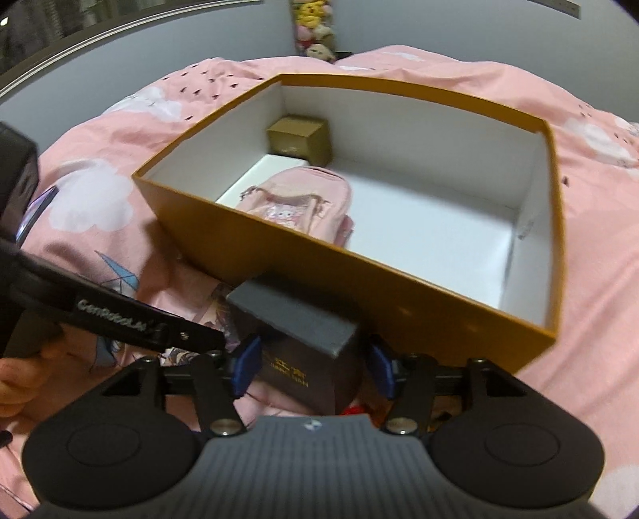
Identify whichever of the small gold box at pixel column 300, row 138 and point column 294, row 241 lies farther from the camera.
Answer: the small gold box at pixel column 300, row 138
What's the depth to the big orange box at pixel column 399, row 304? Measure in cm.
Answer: 13.1 centimeters
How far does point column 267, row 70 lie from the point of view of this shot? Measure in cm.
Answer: 51.7 centimeters
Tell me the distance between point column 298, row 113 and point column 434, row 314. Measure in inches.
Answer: 12.3 inches
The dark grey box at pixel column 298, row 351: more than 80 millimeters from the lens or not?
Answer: yes
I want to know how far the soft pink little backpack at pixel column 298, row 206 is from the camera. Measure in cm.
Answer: 23.6 centimeters
